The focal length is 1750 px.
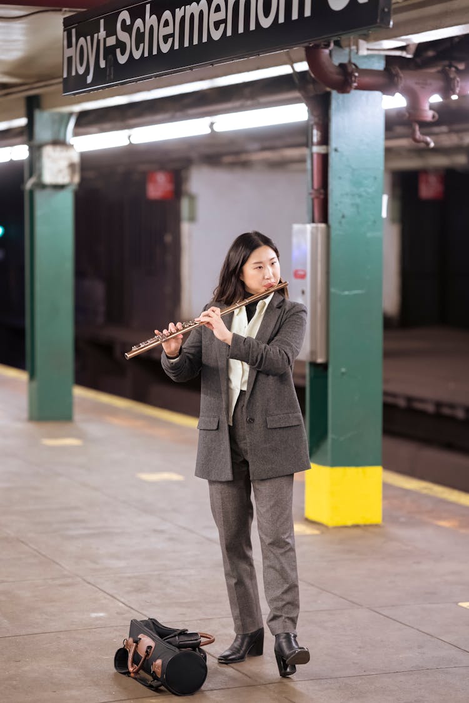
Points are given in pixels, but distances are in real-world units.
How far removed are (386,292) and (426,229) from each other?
276 cm

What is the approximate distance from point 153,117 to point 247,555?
954 cm

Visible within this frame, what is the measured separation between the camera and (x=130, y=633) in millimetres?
7138

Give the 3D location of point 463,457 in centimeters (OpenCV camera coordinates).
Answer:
(269, 124, 2053)

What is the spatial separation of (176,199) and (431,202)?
7.03m

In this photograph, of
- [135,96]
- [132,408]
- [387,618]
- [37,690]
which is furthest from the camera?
[132,408]

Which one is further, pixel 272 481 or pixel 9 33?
pixel 9 33

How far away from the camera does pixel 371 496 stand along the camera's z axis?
11335 mm

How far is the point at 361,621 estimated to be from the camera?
325 inches

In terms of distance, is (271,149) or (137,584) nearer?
(137,584)

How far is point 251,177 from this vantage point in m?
36.1

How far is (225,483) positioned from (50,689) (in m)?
1.10

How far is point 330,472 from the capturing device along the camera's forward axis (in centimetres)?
1112

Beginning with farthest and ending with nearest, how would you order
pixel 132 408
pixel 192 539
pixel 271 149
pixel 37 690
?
pixel 271 149 > pixel 132 408 > pixel 192 539 > pixel 37 690

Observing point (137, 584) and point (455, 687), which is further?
point (137, 584)

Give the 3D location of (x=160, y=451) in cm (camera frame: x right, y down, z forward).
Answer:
(-67, 90, 1576)

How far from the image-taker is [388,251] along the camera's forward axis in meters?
38.5

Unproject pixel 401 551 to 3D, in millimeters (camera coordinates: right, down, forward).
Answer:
(987, 1185, 10367)

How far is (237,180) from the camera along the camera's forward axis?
3606cm

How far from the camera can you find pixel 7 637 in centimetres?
771

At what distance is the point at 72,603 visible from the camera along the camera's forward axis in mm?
8555

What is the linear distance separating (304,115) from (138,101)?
169 inches

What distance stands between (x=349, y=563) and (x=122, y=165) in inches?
1116
